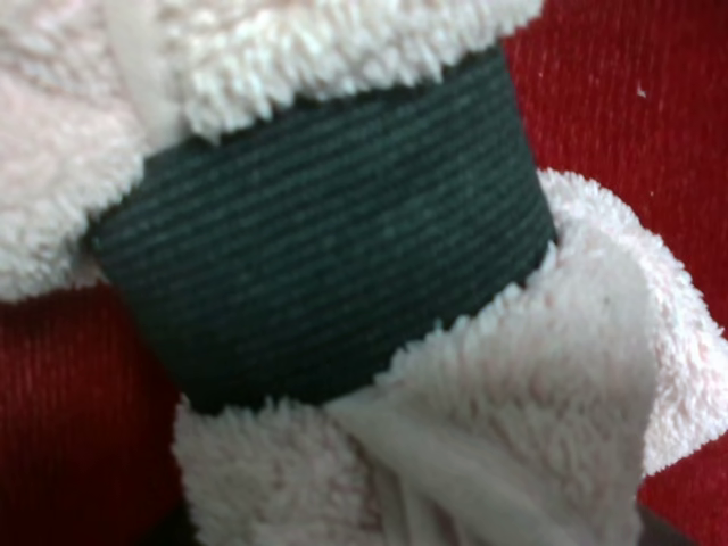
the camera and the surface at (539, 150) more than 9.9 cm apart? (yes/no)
yes
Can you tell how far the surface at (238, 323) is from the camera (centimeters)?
7.7 cm
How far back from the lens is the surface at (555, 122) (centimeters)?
14.4 cm
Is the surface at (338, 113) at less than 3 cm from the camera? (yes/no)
no
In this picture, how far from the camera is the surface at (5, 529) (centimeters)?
14.4 cm
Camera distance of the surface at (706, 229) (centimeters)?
15.4 cm
